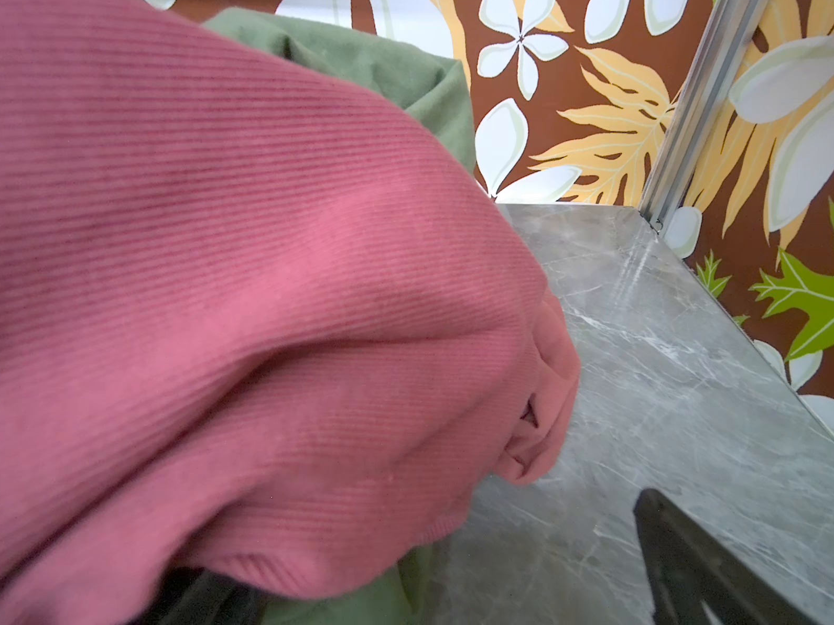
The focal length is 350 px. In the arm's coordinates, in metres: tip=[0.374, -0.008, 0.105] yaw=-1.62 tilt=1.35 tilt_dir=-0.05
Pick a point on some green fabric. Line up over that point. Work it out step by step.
Green fabric: at (421, 80)
Where the gripper would land: (447, 612)
Offset right in the picture ≈ -0.019 m
Offset up in the picture ≈ 0.177 m
Picture right, in the arm's axes = (cos(yaw), sin(yaw)) = (cos(-1.62), sin(-1.62)) = (-0.049, -0.999)
Picture up, in the arm's axes = (-sin(yaw), cos(yaw)) = (0.999, -0.049)
Move = offset right × picture right + offset up × picture up = -0.019 × (-0.049, -0.999) + 0.177 × (0.999, -0.049) = (0.178, 0.010) m
New position = tip + move = (0.374, -0.008) + (0.178, 0.010) = (0.552, 0.002) m
Distance to move = √(0.178² + 0.010²) = 0.178 m
Lined up already (within 0.02 m)? 0.178 ≥ 0.02, so no
